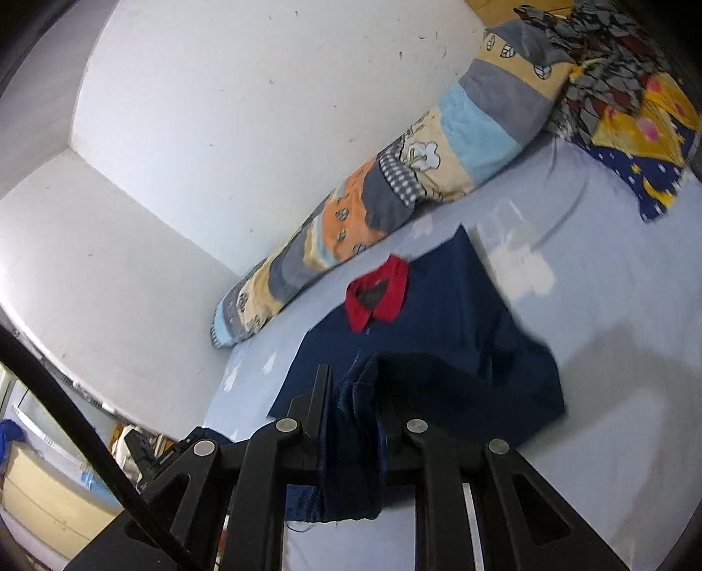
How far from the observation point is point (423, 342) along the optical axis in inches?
14.73

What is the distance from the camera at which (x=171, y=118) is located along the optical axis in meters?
0.880

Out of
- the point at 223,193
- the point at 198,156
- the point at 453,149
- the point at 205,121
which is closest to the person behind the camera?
the point at 453,149

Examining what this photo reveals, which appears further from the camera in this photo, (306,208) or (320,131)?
(306,208)

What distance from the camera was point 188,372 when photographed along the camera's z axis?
3.771 ft

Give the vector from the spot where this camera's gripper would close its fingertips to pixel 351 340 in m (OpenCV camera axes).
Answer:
(0.007, 0.036, 0.402)

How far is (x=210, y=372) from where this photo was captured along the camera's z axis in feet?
4.051

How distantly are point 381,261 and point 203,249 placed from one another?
134.5 cm

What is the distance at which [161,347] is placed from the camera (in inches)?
43.30

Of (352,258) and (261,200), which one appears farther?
(261,200)

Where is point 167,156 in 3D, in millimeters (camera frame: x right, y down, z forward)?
(-954, -779, 1040)

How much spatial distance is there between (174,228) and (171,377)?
917 millimetres

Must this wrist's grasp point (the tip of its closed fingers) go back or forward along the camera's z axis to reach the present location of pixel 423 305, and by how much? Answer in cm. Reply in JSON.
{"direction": "forward", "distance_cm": 29.3}

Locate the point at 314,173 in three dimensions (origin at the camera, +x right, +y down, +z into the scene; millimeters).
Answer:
(-149, -590, 1121)

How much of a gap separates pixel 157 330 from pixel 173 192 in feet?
2.535

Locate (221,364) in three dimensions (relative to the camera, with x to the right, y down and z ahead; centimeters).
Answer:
(-66.8, 32.1, 129.7)

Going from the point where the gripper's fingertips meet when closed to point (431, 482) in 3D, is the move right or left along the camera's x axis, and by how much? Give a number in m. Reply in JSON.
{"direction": "right", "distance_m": 0.018}

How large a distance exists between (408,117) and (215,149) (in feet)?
2.933

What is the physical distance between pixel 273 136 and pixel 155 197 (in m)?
0.864

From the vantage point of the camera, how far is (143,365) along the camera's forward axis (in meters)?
0.995

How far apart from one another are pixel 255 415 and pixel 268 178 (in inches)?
40.51

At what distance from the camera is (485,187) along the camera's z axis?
47.2 cm

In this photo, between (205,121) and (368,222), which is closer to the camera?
(368,222)

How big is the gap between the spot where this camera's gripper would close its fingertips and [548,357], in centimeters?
22.1

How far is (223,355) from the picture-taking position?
4.371 ft

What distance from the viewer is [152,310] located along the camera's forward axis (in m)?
1.133

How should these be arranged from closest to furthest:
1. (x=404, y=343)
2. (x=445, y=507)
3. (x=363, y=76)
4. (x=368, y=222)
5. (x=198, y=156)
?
1. (x=445, y=507)
2. (x=404, y=343)
3. (x=368, y=222)
4. (x=363, y=76)
5. (x=198, y=156)
